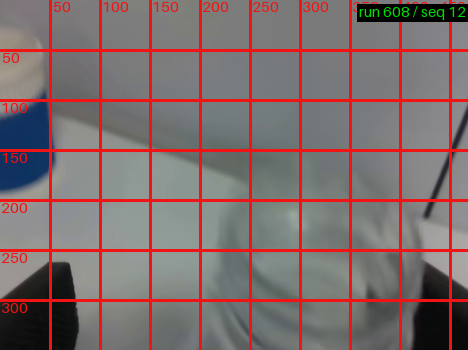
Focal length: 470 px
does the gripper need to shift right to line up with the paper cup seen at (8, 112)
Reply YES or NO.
NO
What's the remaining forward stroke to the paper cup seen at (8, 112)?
Still 184 millimetres.
